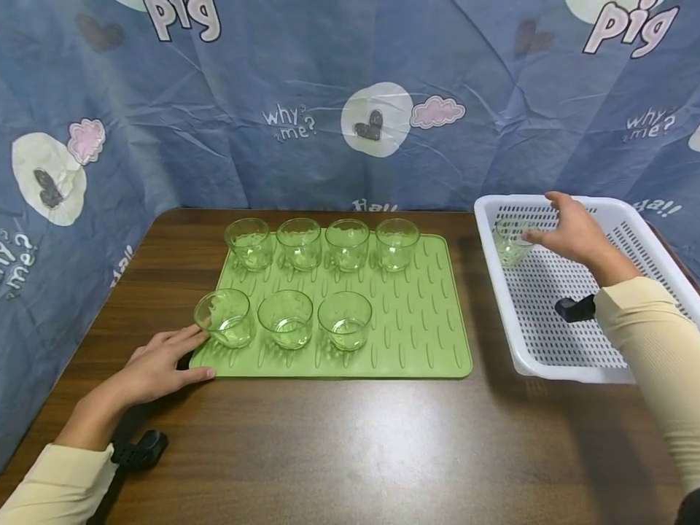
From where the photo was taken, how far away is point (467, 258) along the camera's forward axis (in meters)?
0.64

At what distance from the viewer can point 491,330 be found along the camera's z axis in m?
0.54

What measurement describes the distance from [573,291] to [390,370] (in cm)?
27.6

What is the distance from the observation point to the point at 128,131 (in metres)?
0.61

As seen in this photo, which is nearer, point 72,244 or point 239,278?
point 72,244

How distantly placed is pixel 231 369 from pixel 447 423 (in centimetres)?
30.4

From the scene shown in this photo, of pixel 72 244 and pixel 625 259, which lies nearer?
pixel 625 259

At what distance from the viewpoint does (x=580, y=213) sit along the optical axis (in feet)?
1.46

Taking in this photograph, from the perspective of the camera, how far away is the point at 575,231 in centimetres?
42.9

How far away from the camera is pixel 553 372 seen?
1.282ft

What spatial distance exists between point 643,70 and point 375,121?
1.270 ft

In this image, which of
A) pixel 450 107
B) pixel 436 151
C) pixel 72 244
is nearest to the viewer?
pixel 72 244

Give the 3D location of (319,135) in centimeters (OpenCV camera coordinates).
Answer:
(-5.0, -23.1, 58.0)

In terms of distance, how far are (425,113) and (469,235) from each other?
0.863 ft

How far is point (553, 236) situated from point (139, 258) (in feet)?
2.25

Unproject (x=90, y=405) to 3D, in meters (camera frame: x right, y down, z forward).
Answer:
(-0.274, 0.168, 0.386)

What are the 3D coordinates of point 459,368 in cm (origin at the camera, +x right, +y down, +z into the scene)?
(15.7, 16.8, 49.6)

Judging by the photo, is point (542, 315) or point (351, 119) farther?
point (351, 119)

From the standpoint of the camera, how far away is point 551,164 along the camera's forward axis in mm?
622

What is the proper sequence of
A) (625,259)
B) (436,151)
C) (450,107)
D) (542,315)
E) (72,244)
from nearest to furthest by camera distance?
(625,259) < (542,315) < (72,244) < (450,107) < (436,151)

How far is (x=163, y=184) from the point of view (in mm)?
705

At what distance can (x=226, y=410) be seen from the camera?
47.0 centimetres

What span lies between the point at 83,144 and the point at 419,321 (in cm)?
57.4
